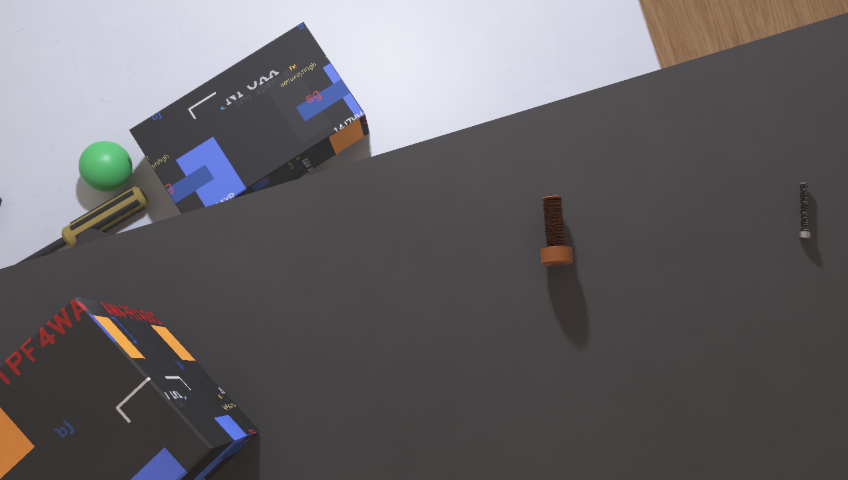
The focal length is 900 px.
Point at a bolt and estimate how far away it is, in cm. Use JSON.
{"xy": [554, 234], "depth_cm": 35.4}
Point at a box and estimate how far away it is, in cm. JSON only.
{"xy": [253, 124], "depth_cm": 71.8}
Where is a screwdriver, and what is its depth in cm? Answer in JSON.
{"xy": [98, 219], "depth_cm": 74.8}
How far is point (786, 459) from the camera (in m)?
0.35
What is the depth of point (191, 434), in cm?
27.5
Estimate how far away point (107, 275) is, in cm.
36.2
